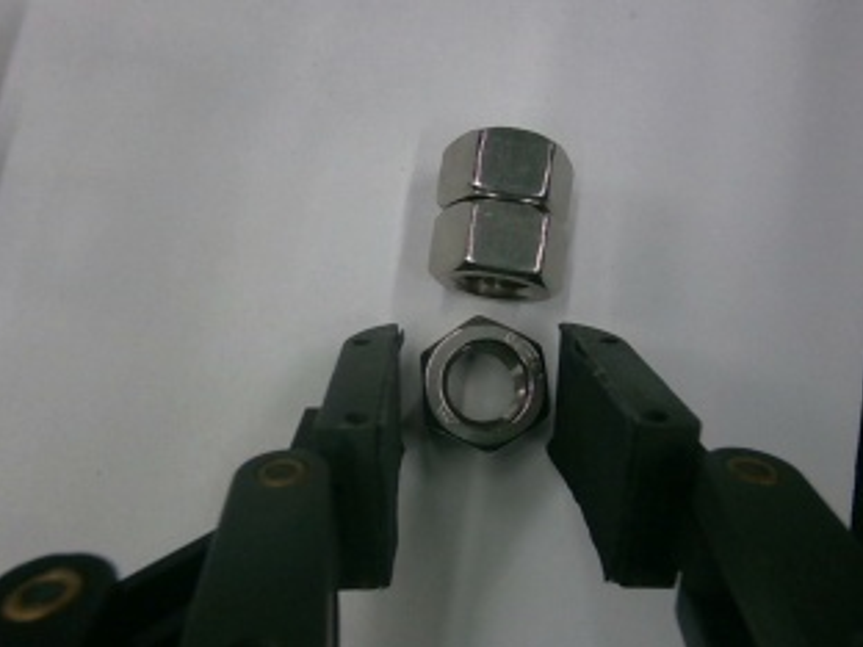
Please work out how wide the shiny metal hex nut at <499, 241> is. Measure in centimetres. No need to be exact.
Around 2 cm across.

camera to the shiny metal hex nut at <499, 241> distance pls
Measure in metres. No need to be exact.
About 0.10 m.

